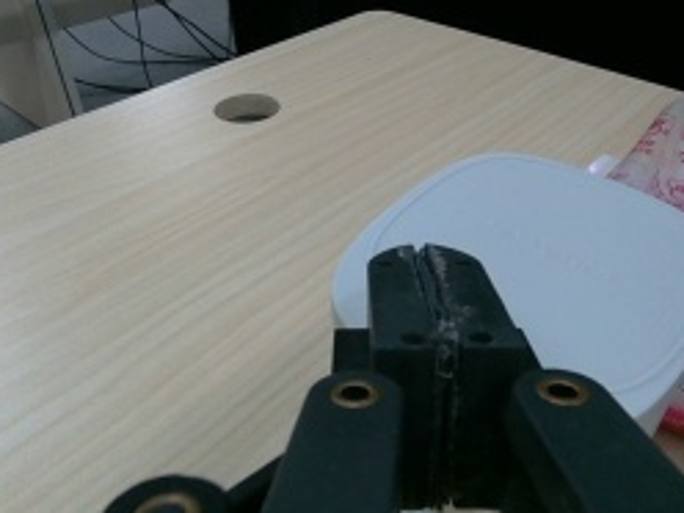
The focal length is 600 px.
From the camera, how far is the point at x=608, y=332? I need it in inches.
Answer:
about 4 inches
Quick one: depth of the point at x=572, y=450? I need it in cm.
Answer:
about 6 centimetres
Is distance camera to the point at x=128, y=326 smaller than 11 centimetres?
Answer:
no
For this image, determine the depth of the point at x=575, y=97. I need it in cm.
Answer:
about 46 centimetres
